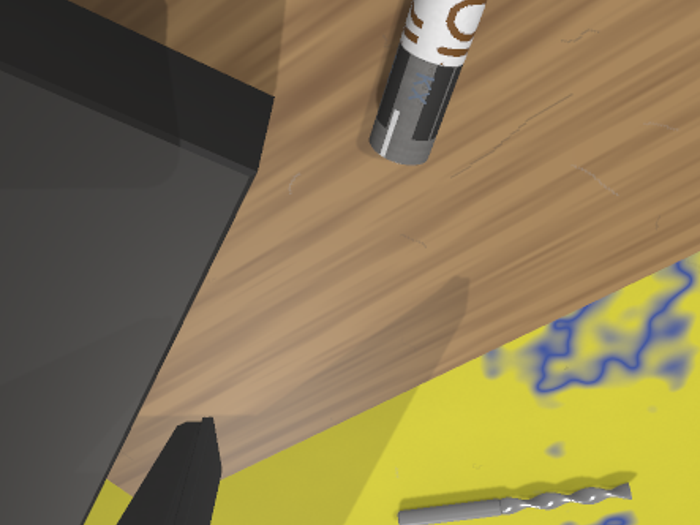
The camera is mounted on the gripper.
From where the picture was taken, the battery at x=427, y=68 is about 0.11 m away.
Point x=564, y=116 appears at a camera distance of 0.13 m.
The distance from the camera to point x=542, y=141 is 0.13 m.
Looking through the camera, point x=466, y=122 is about 0.13 m away.
